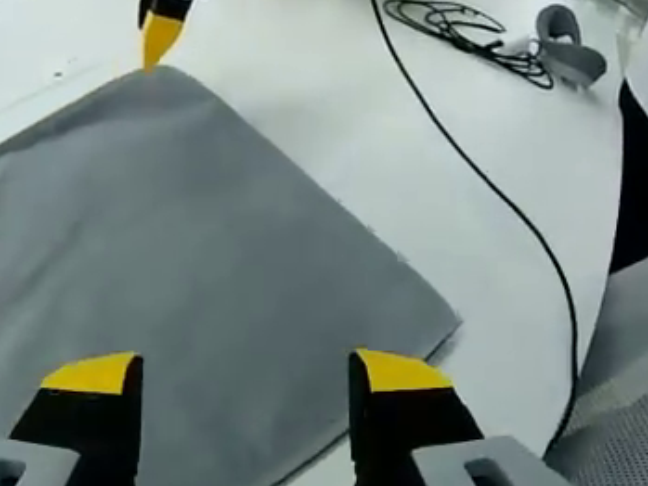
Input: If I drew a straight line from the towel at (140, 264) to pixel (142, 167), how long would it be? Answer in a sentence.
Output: That's roughly 3.7in.
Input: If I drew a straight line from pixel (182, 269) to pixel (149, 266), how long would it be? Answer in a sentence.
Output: That's roughly 0.9in.
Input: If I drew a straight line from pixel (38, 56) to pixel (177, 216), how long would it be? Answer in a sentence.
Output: That's roughly 14.9in.
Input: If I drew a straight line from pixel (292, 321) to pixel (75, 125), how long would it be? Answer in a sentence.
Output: That's roughly 10.1in.
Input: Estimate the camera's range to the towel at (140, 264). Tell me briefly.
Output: Somewhere near 9.3in.
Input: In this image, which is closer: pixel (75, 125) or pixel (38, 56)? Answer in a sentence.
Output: That's pixel (75, 125).
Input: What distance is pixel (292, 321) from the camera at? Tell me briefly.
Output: Looks like 9.1in.
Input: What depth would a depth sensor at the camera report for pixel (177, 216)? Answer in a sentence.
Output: I'd say 10.4in.
